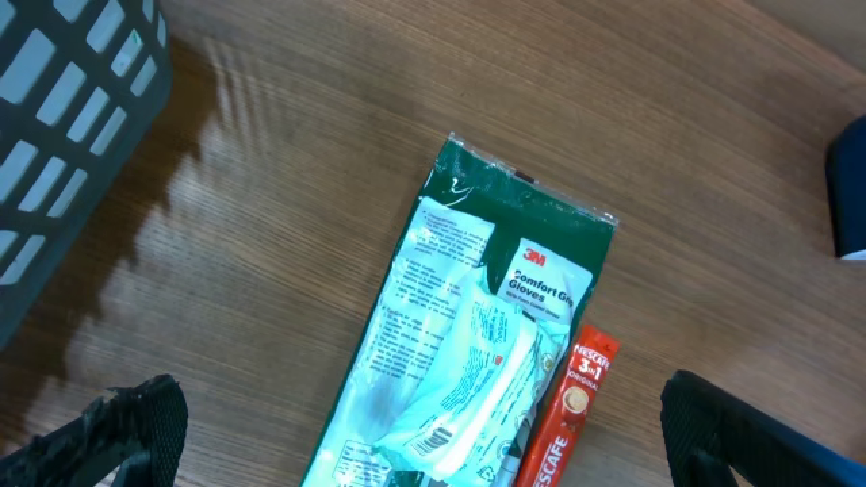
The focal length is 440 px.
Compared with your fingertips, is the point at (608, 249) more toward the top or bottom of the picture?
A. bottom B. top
B

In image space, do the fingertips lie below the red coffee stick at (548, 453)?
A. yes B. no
B

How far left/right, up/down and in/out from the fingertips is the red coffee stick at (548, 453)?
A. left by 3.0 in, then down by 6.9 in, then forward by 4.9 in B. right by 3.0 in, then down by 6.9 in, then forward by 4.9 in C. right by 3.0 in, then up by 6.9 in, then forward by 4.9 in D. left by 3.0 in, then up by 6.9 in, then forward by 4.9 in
B

